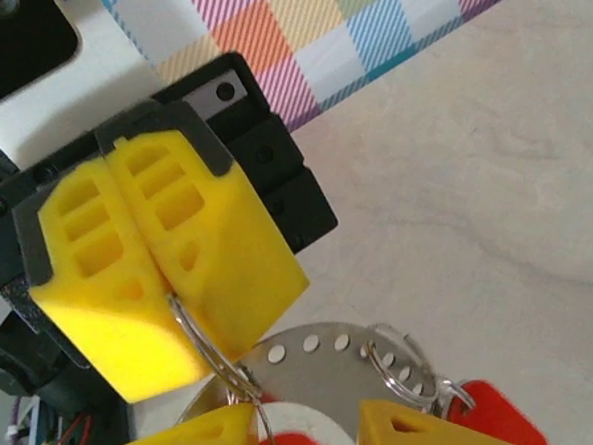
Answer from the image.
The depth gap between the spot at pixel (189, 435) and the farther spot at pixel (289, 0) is 0.634 m.
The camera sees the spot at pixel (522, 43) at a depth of 0.645 m.
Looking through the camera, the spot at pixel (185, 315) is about 0.090 m away.
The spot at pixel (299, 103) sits 0.791 m from the camera.
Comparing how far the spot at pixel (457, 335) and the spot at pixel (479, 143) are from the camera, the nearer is the spot at pixel (457, 335).
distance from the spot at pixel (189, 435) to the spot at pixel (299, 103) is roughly 0.744 m
